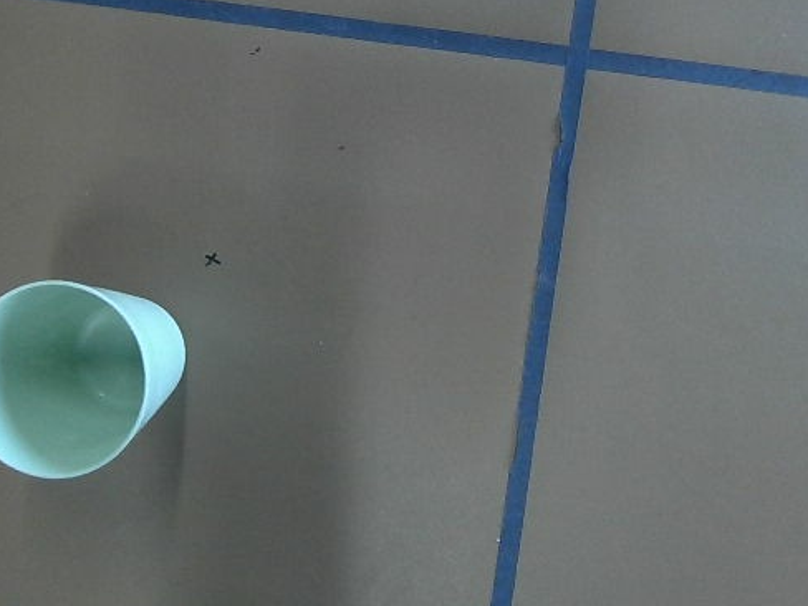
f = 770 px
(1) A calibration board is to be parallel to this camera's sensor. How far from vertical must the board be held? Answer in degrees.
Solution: 87 deg
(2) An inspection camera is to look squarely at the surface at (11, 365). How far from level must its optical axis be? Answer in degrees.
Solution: 3 deg
